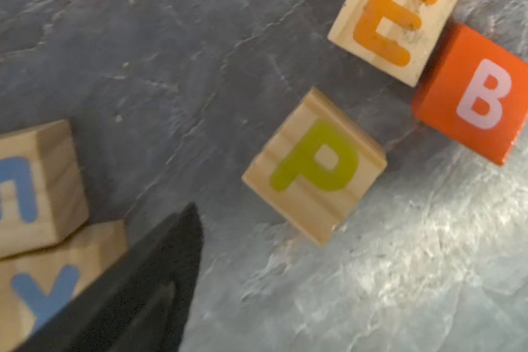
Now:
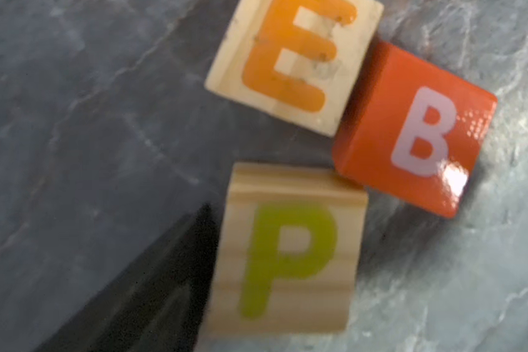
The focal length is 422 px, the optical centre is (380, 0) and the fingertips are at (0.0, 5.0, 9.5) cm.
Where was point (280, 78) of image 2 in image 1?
[379, 38]
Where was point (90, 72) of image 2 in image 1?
[250, 22]
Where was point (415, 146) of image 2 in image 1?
[476, 104]
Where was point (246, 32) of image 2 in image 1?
[358, 2]
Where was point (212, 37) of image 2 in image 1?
[331, 7]
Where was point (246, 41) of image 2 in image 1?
[358, 9]
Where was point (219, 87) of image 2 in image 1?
[337, 39]
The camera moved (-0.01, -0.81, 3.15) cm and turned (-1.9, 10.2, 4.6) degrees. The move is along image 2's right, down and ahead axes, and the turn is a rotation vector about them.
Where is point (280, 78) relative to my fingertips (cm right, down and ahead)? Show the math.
Match in image 1: (379, 38)
Lens distortion: small
With the camera's turn undone = (379, 38) rotated by (1.9, -10.2, -4.6) degrees = (306, 27)
Disparity in y = 27 - 78 = -51 px
Pixels from centre = 27 - 0 = 27 px
Depth = (focal length × move down - pixels from centre × move ahead) / disparity = (422 × (-0.81) - 27 × 3.15) / (-51) = (-341.82 - 85.05) / (-51) = -426.87 / (-51) = 8.4 cm
Right of the camera = (x - centre x) × depth / focal length = (280 - 380) × 8.4 / 422 = -2.0 cm
Down from the camera = (y - centre y) × depth / focal length = (78 - 0) × 8.4 / 422 = 1.6 cm
From the fingertips = (right, down, depth) - fingertips = (-2.0, 1.6, 8.4) - (0.0, 5.0, 9.5) = (-2.0, -3.4, -1.1) cm
Between the fingers? no
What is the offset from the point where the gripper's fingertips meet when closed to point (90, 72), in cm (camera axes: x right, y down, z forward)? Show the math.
Match in image 1: (250, 22)
Lens distortion: small
With the camera's turn undone = (250, 22) rotated by (1.9, -10.2, -4.6) degrees = (164, 23)
Disparity in x = 164 - 90 = 74 px
Pixels from centre = 164 - 380 = -216 px
Depth = (focal length × move right - pixels from centre × move ahead) / disparity = (422 × (-0.01) - (-216) × 3.15) / 74 = (-4.22 - (-680.4)) / 74 = 676.18 / 74 = 9.1 cm
Right of the camera = (x - centre x) × depth / focal length = (90 - 380) × 9.1 / 422 = -6.3 cm
Down from the camera = (y - centre y) × depth / focal length = (72 - 0) × 9.1 / 422 = 1.6 cm
From the fingertips = (right, down, depth) - fingertips = (-6.3, 1.6, 9.1) - (0.0, 5.0, 9.5) = (-6.3, -3.4, -0.4) cm
Between the fingers? no
